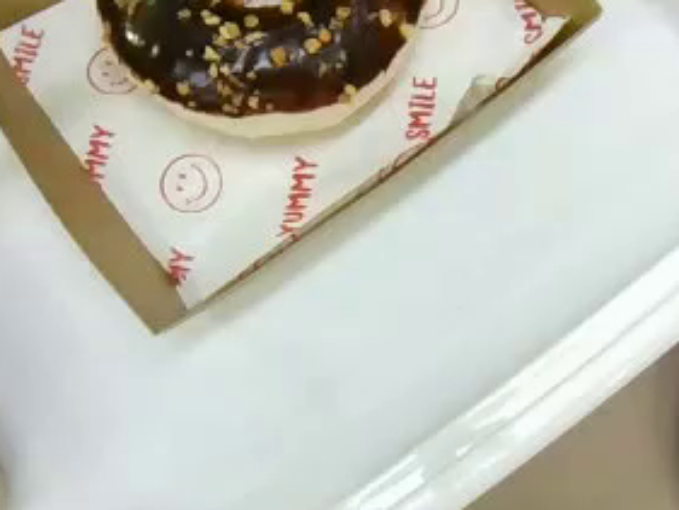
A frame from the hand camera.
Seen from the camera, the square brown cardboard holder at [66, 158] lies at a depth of 24.7 centimetres.
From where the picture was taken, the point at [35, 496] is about 23.9 centimetres away.
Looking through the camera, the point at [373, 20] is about 22.2 centimetres away.
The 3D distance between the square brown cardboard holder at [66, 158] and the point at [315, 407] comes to 10.2 centimetres.
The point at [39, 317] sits 25.0 centimetres from the camera.
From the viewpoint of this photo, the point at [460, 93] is 24.6 centimetres away.
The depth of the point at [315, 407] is 23.6 centimetres.
